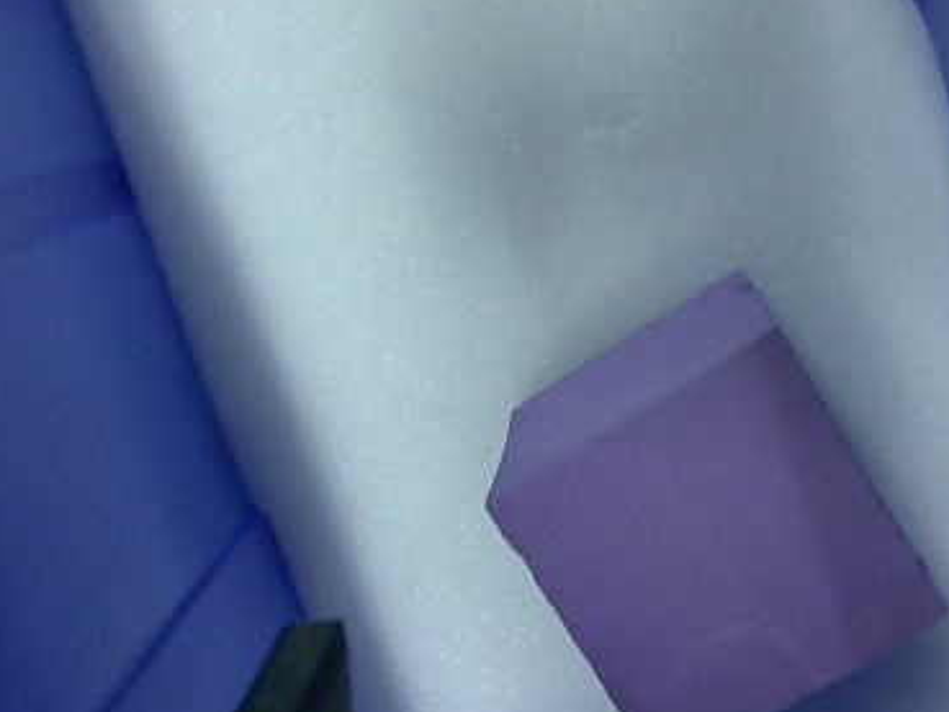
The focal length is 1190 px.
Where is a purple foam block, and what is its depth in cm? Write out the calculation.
Pixel: (693, 512)
Endpoints: (562, 615), (845, 442)
Size in the image = sqrt((845 - 562)^2 + (615 - 442)^2) = 332 px
Actual size: about 5.8 cm
Depth = focal length * actual size / size in the image = 1190 * 5.8 / 332 = 20.8 cm
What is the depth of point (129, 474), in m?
0.223
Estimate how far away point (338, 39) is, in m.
0.252
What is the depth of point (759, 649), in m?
0.208
